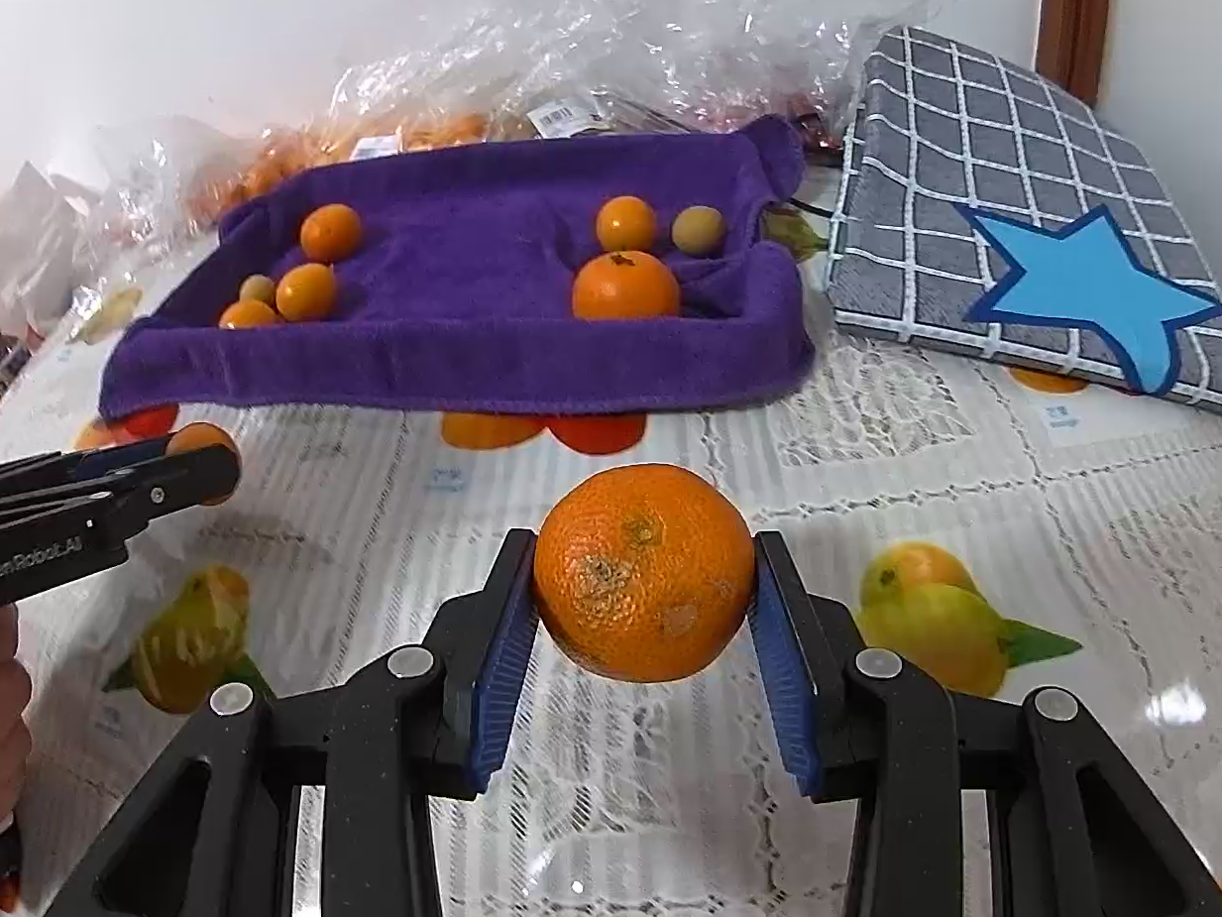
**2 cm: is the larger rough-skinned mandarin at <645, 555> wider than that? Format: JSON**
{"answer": true}

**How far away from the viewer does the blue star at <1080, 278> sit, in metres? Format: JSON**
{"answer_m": 0.249}

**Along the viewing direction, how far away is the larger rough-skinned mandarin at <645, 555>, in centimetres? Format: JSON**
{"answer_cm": 9.9}

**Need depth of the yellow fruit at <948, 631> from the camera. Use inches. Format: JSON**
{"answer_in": 6.2}

